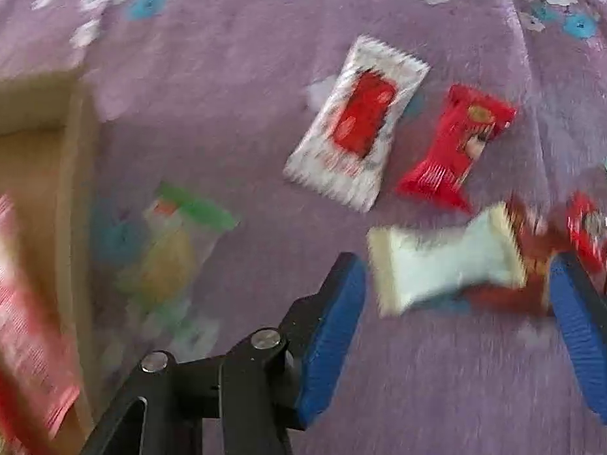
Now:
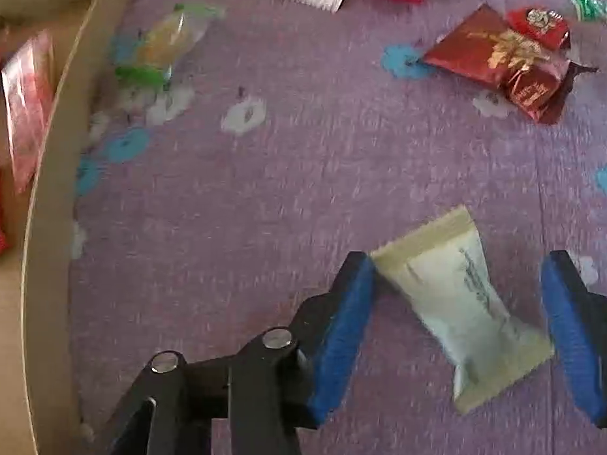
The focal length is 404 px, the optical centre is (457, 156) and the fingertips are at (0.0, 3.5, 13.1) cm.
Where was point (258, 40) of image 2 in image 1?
[280, 257]
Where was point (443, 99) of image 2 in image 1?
[492, 337]
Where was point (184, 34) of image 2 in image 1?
[189, 252]
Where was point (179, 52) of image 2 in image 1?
[189, 278]
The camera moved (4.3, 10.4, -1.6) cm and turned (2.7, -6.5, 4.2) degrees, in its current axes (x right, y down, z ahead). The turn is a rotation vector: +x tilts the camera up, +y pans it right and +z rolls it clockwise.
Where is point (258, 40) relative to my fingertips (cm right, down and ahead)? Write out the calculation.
Match in image 1: (280, 257)
Lens distortion: too large to triangulate
Depth by eye: about 16.5 cm
Right of the camera: about -9.2 cm
Down from the camera: about -5.4 cm
Offset = (right, down, depth) - fingertips = (-9.2, -5.4, 16.5) - (0.0, 3.5, 13.1) = (-9.2, -8.9, 3.4) cm
Between the fingers? no
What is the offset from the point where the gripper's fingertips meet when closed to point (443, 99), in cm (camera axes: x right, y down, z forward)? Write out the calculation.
Match in image 1: (492, 337)
Lens distortion: noticeable, but triangulation still works here
Without the rotation = (492, 337) rotated by (-2.7, 6.5, -4.2) degrees = (555, 359)
Disparity in y = 359 - 99 = 260 px
Pixels from centre = 359 - 156 = 203 px
Depth = (focal length * move down - pixels from centre * move ahead) / disparity = (404 * 10.4 - 203 * (-1.6)) / 260 = (4201.6 - (-324.8)) / 260 = 4526.4 / 260 = 17.4 cm
Right of the camera = (x - centre x) * depth / focal length = (443 - 457) * 17.4 / 404 = -0.6 cm
Down from the camera = (y - centre y) * depth / focal length = (99 - 156) * 17.4 / 404 = -2.5 cm
Offset = (right, down, depth) - fingertips = (-0.6, -2.5, 17.4) - (0.0, 3.5, 13.1) = (-0.6, -6.0, 4.3) cm
Between the fingers? no
